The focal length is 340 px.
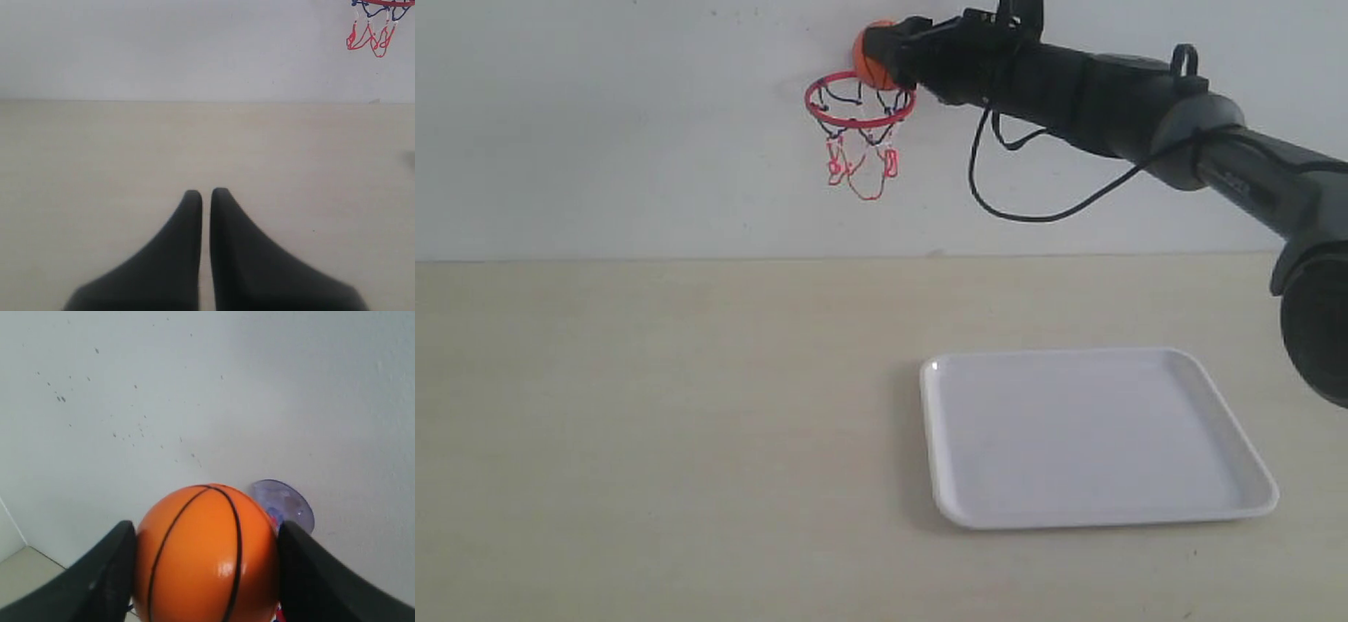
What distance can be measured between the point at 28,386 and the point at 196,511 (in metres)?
0.317

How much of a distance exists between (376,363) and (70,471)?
1.136 feet

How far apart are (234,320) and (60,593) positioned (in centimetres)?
13.4

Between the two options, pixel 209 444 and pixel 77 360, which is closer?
pixel 209 444

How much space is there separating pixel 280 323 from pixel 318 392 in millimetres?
34

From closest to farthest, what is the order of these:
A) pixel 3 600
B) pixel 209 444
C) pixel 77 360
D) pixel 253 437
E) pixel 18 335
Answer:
pixel 253 437 < pixel 209 444 < pixel 77 360 < pixel 18 335 < pixel 3 600

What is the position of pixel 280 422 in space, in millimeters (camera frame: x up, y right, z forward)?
(22, 37, 170)

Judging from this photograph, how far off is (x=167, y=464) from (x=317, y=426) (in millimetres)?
129

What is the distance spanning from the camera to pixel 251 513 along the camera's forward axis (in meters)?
0.112

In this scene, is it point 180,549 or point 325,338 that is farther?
point 325,338

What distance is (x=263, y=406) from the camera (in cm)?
17.2

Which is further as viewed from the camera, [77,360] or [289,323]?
[77,360]

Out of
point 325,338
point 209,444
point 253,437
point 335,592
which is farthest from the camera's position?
point 209,444

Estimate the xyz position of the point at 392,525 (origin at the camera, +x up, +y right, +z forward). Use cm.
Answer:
(-2.7, 8.6, 15.9)

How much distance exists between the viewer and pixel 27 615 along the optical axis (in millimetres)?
69

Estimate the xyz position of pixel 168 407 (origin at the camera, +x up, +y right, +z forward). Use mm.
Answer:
(39, -25, 221)

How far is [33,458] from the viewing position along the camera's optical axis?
1.481 ft

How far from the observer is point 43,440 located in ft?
1.301

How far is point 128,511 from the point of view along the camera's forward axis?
344mm

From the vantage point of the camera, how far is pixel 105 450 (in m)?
0.310

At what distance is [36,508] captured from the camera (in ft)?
1.884

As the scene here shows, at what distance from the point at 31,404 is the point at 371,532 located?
345 millimetres

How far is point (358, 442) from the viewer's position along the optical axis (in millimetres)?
149
